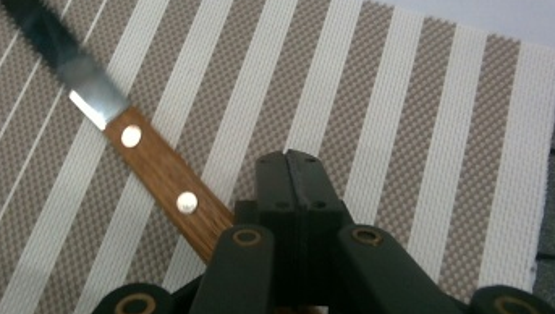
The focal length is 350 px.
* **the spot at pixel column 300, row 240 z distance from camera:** 8 centimeters.
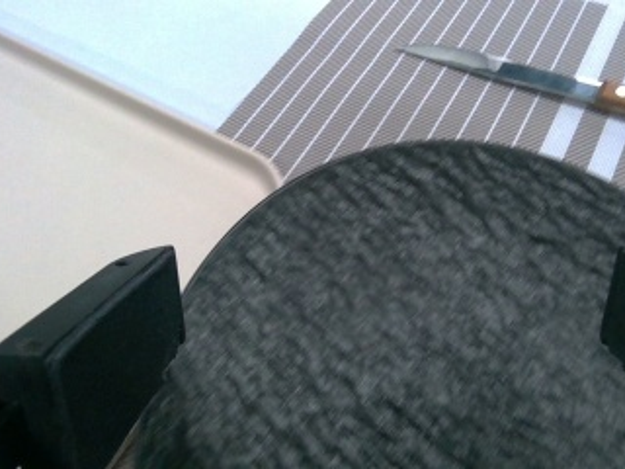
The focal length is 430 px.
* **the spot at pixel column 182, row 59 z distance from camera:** 26 centimeters.
